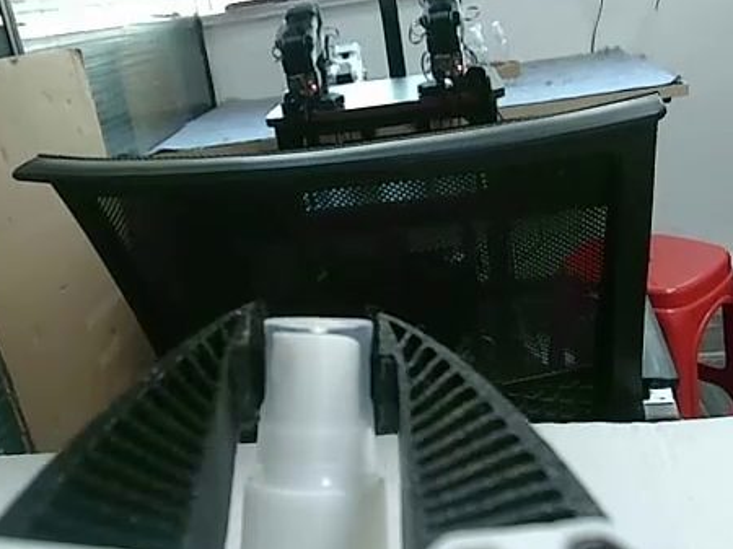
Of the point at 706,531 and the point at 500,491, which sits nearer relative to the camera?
the point at 500,491

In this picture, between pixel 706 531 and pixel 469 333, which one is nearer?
pixel 706 531

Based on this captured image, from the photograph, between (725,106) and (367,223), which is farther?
(725,106)

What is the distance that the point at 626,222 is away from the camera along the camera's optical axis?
1.874 ft

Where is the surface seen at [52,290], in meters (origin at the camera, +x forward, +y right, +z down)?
(1.388, -0.592, 0.030)

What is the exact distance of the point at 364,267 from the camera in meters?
0.609

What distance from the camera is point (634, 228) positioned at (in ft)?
1.899

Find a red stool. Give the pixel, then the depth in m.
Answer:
(680, 289), 1.382 m

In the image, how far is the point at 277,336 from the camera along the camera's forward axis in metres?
0.133

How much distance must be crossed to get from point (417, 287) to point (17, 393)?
0.930m

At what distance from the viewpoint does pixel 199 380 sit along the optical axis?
0.112 m

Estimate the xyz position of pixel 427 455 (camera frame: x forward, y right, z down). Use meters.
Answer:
(0.100, 0.008, 0.024)

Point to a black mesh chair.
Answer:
[476, 212]

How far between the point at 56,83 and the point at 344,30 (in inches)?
38.98

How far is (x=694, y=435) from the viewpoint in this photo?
1.541 feet

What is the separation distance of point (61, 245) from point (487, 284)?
1055 mm

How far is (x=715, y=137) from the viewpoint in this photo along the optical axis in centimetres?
216.1

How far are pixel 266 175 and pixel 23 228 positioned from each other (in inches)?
37.89

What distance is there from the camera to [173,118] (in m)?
1.982
